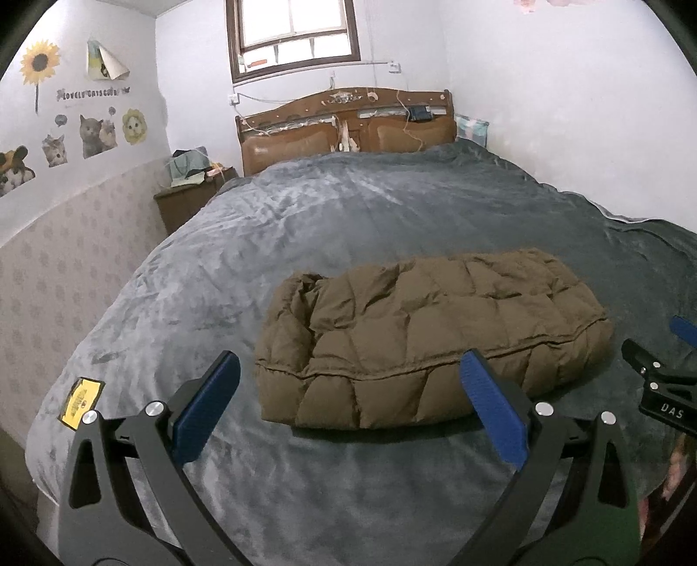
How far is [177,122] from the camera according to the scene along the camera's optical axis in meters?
1.633

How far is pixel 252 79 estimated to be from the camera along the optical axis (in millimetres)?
1581

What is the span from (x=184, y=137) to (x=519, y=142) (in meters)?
2.390

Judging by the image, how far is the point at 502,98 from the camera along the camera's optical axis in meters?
1.006

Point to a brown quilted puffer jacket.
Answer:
(427, 335)

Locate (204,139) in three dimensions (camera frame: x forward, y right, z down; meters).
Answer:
(1.741, -1.165, -1.170)

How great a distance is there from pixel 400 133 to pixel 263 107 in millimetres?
1083

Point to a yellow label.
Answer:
(81, 403)

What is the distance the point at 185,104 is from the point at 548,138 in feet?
8.323

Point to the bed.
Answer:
(349, 227)

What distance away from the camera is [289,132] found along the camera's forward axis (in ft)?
5.799

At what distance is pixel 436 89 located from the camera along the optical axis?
1.641 meters

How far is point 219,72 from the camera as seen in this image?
150.2 cm

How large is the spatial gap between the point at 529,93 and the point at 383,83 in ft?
4.119

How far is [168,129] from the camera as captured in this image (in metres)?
1.646

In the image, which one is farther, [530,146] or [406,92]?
[406,92]

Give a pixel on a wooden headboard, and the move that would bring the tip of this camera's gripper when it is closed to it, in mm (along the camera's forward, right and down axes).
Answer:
(344, 126), offset (1667, -19, -1217)

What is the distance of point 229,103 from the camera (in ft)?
5.400

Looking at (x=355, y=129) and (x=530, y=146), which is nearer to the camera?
(x=530, y=146)

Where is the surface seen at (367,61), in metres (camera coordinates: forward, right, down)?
(1.589, 0.156, -1.757)

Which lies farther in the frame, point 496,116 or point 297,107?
point 297,107
